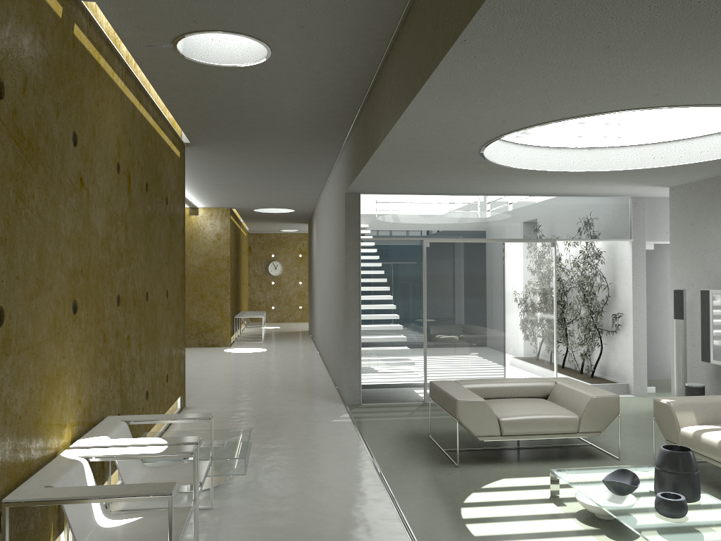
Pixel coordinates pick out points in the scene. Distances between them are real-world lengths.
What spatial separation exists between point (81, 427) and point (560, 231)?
21.2 ft

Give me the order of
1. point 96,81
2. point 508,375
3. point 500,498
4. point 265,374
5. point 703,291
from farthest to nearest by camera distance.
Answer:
1. point 265,374
2. point 508,375
3. point 703,291
4. point 500,498
5. point 96,81

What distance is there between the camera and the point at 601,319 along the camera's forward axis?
8.87 meters

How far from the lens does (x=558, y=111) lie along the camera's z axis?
4115 millimetres

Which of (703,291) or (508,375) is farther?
(508,375)

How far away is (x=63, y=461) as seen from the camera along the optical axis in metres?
3.25

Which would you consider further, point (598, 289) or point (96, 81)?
point (598, 289)

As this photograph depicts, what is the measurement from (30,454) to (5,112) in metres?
1.63

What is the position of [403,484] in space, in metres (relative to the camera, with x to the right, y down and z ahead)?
(0.33, 1.67, 4.86)

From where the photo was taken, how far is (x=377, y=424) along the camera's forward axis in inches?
271

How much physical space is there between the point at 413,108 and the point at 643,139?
3.31m

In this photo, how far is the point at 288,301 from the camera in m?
22.9

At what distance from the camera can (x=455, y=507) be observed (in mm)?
4375

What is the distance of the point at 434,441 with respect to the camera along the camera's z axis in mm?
6098

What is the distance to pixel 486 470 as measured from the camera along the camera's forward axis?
520 cm

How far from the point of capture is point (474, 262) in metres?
8.14

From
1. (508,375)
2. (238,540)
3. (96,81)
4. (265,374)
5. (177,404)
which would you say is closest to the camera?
(238,540)

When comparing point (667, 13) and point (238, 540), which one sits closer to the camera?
point (667, 13)

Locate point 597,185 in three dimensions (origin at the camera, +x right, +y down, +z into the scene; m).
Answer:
(2.83, -1.01, 7.45)

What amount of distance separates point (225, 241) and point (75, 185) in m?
11.2

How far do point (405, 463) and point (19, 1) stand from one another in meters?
4.34

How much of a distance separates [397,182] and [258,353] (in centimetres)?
731

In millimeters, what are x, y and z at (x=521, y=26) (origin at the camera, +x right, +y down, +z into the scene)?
(700, -1061, 2715)
